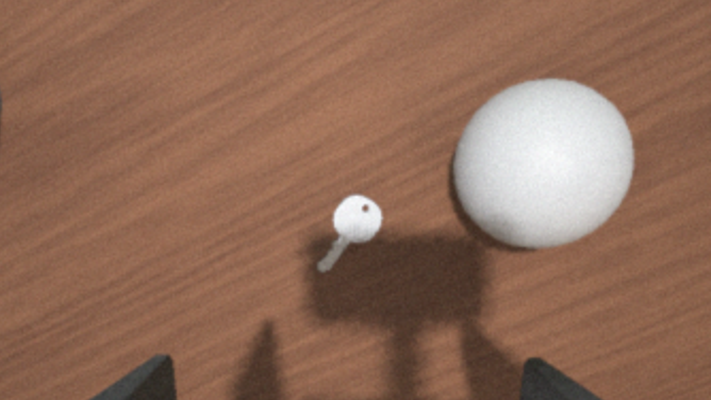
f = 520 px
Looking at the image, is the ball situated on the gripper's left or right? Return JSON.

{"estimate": "right"}

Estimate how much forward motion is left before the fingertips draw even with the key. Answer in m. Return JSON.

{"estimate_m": 0.134}

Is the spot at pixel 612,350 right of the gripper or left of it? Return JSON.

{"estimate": "right"}

